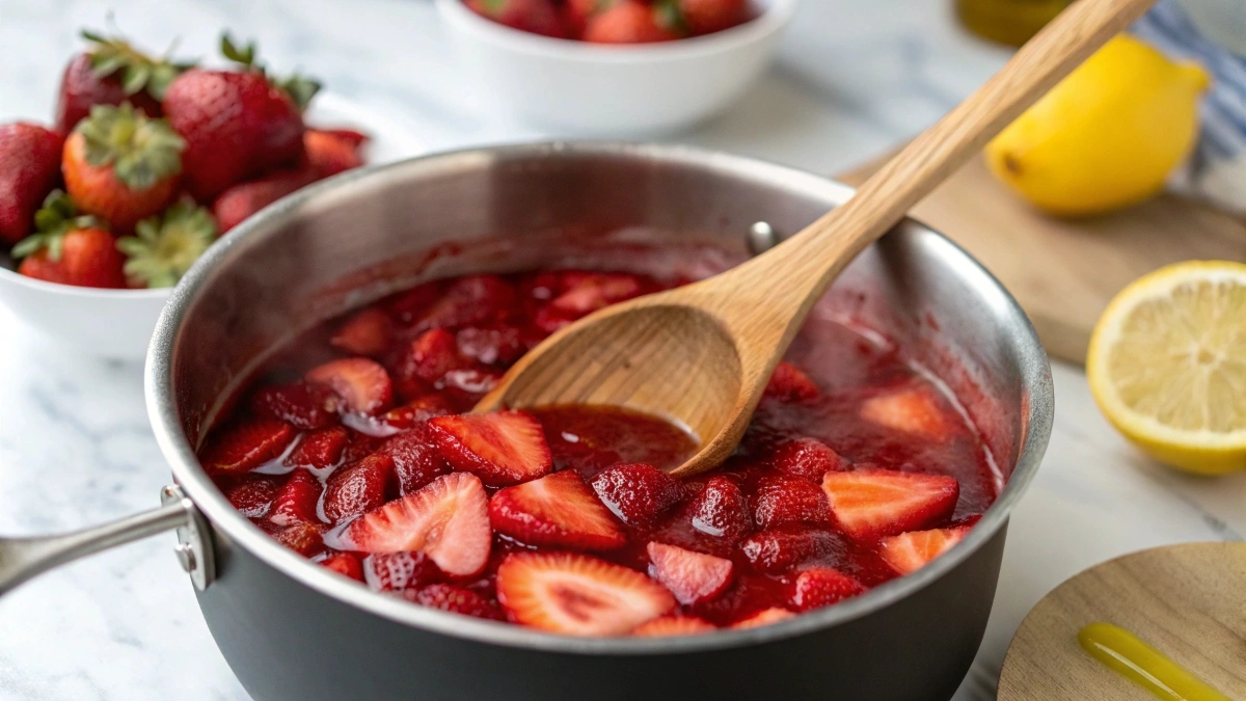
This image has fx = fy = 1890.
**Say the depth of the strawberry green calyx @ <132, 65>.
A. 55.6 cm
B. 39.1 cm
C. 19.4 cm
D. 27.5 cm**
A

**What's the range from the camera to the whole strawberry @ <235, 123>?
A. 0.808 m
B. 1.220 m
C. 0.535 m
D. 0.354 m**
C

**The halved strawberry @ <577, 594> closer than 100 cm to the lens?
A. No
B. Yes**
B

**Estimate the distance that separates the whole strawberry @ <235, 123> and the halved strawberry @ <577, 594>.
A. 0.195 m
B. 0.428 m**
A

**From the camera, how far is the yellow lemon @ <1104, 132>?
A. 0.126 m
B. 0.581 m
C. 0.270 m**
B

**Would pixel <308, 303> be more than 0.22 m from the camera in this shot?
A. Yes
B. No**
A

